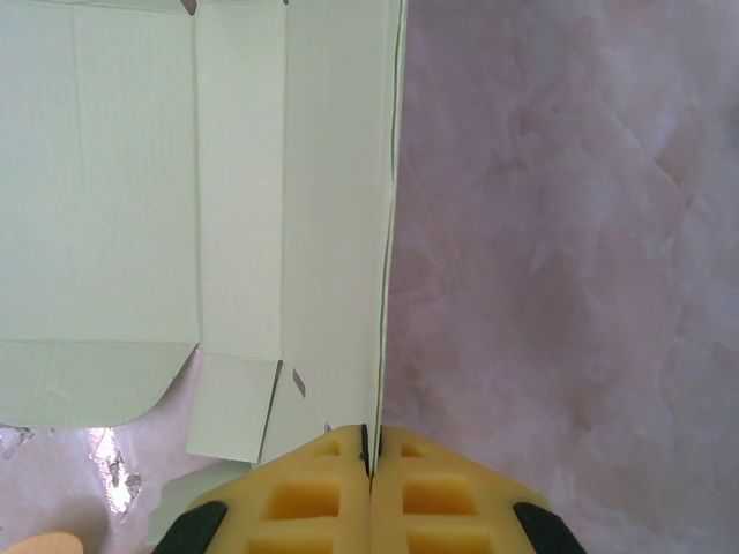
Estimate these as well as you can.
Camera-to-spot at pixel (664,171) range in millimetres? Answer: 237
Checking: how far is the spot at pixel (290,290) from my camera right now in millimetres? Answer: 205
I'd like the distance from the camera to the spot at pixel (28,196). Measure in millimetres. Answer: 195
